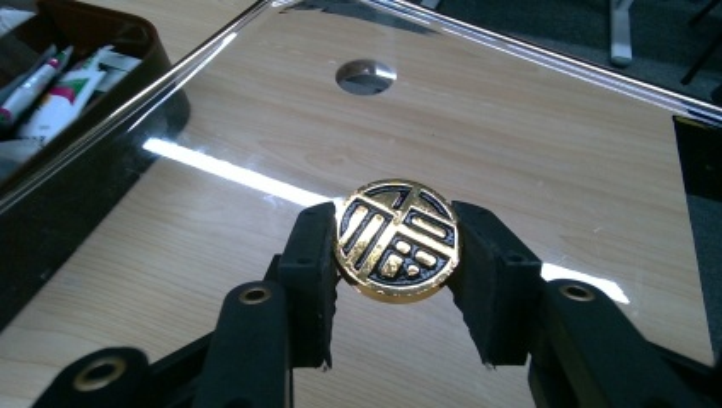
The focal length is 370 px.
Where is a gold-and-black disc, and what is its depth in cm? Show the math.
Position in the image: (397, 240)
Edges: (338, 235), (459, 242)
Span in the image = sqrt((459 - 338)^2 + (242 - 235)^2) = 121 px
Physical span ≈ 2.9 cm
Depth = focal length * physical span / span in the image = 370 * 2.9 / 121 = 8.9 cm
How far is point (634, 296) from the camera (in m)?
0.22
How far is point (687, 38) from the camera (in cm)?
149.4
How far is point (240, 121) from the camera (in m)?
0.29
